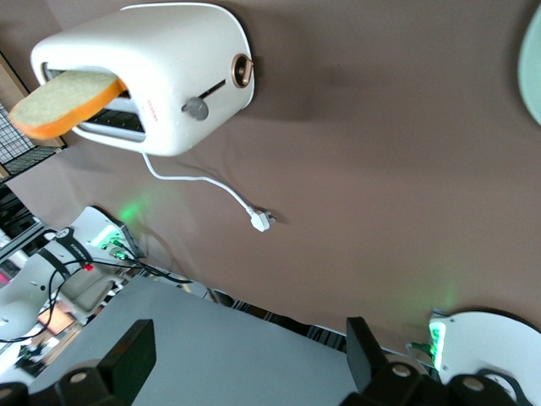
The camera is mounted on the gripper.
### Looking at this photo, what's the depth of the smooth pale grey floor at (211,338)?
95.8 centimeters

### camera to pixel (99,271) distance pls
111.4 centimeters

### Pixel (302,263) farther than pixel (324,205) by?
13.5 centimeters

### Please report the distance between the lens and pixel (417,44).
32.5 centimeters

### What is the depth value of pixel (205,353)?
92.7 centimeters

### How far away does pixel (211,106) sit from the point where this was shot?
36.3 centimeters

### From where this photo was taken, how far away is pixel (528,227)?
38.9 centimeters

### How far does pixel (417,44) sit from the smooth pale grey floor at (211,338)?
90.7 centimeters

